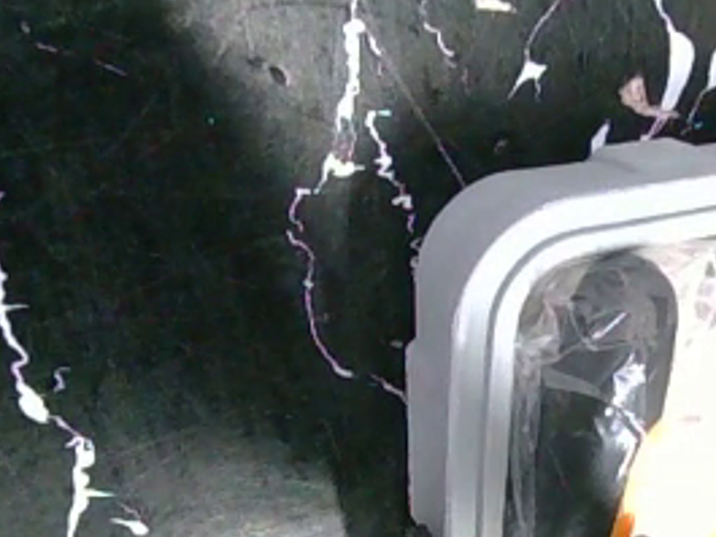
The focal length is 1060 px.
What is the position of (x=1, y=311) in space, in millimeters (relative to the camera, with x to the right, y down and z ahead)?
(-39, 5, 125)

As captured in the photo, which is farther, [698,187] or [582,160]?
[582,160]

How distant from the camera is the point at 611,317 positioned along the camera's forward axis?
0.13m

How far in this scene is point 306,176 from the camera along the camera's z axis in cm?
13.3

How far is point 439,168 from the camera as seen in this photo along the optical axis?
0.14 metres

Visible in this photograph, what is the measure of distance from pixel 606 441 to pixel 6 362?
0.235 ft

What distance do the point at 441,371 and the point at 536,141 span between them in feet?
0.12

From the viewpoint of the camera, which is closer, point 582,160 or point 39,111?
point 39,111

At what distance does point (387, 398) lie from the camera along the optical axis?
15.0 cm

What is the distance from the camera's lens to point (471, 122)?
13.8 centimetres

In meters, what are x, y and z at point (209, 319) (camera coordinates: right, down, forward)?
(-0.018, 0.007, 0.135)

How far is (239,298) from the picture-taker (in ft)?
0.44

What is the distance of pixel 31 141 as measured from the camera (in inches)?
4.70

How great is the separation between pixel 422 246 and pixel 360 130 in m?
0.02

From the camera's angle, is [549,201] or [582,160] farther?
[582,160]

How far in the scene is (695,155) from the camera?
0.450 feet

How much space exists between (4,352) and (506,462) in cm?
5.9

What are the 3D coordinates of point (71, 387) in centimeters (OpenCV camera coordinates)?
(-3.4, 1.5, 13.1)

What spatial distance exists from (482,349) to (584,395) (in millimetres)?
17

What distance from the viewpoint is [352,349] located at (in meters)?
0.14

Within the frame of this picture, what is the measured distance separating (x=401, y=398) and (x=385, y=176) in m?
0.03
